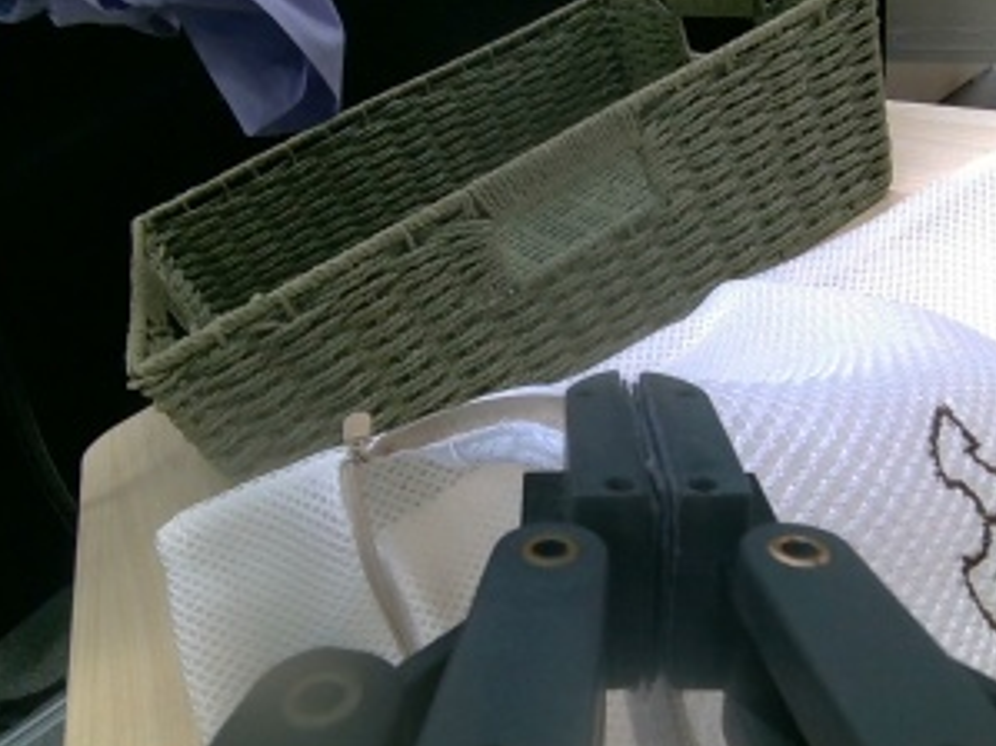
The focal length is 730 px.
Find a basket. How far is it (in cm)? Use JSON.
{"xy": [471, 234], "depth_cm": 30.8}
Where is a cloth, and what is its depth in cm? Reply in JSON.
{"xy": [991, 314], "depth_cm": 30.1}
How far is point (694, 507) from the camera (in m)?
0.080
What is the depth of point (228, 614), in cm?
15.4
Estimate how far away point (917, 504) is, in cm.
16.0
